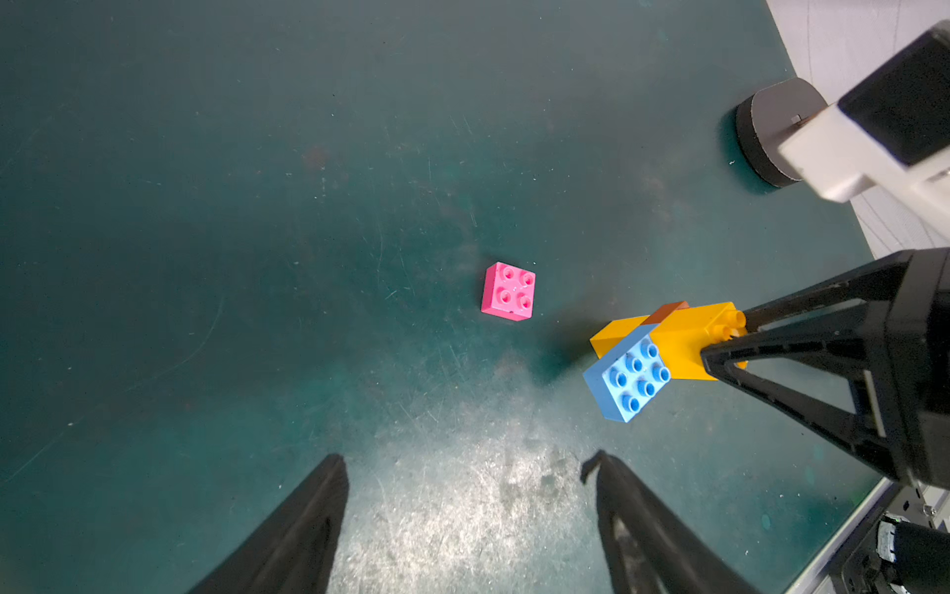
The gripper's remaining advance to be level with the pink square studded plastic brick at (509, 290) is 142 mm.
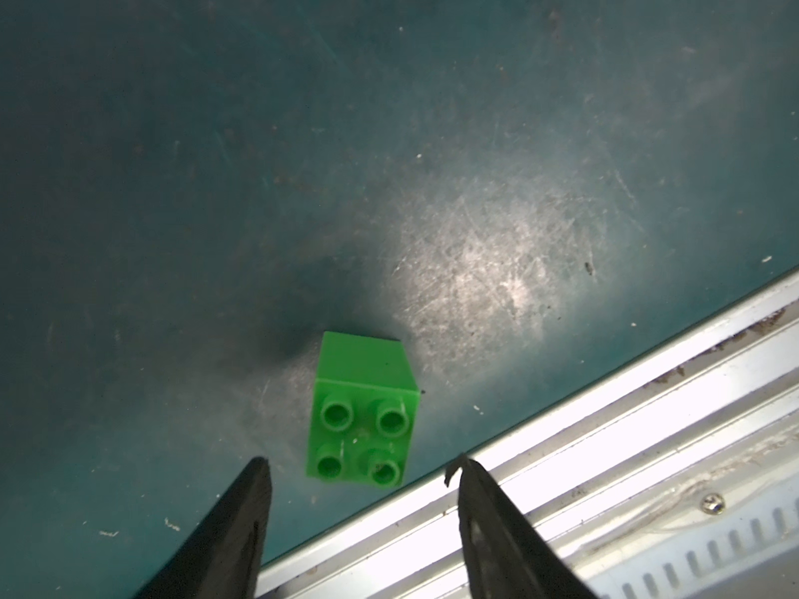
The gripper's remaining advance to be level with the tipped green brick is 8 mm.
